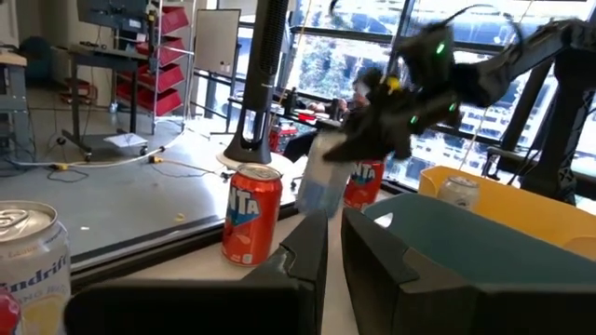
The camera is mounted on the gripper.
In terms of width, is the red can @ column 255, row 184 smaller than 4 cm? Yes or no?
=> no
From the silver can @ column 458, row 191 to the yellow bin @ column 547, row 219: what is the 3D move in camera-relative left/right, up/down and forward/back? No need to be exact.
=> right: 20 cm, down: 6 cm, forward: 5 cm
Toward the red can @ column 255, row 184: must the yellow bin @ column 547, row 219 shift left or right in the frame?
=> left
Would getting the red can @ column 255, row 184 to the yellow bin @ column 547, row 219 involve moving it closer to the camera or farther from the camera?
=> farther
